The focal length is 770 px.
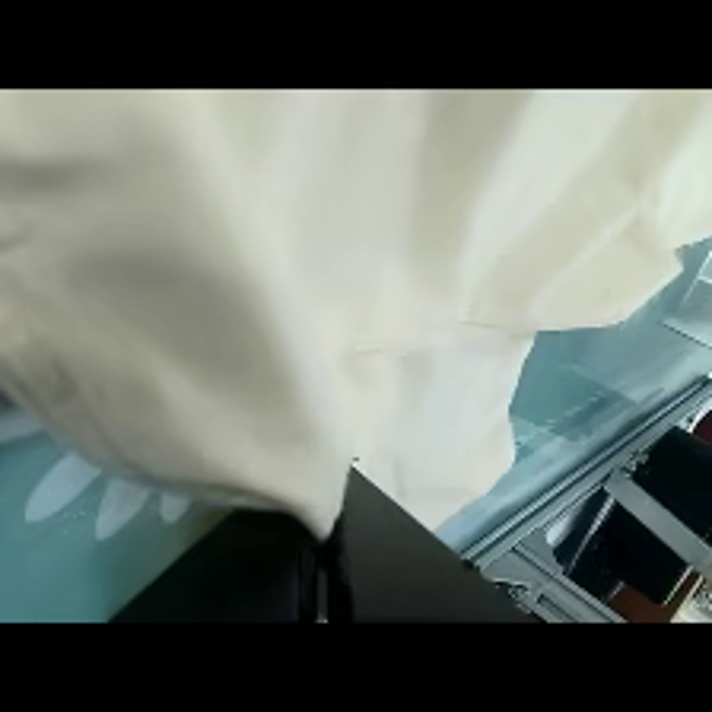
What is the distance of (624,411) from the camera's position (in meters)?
0.538

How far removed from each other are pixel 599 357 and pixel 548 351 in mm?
81

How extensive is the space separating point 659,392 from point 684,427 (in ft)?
0.497

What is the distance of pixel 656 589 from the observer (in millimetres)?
625

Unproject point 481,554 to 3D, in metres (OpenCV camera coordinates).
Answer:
(0.087, 0.108, 0.443)

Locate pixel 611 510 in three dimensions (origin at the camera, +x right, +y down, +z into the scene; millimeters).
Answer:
(234, 119, 637)

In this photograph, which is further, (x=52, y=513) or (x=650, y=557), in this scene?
(x=650, y=557)

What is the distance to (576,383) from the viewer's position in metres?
0.415

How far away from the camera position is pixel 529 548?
1.529ft

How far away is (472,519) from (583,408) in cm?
10.2

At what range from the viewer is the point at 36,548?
169 mm

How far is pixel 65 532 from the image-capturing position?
17.3cm

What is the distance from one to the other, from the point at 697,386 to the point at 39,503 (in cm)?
65.6

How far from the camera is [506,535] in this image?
46.0 cm

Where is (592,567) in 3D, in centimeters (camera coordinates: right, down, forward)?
(23.1, 17.6, 67.5)

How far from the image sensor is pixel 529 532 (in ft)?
1.553

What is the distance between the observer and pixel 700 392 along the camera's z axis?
69.0 centimetres

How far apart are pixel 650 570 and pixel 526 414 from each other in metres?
0.329
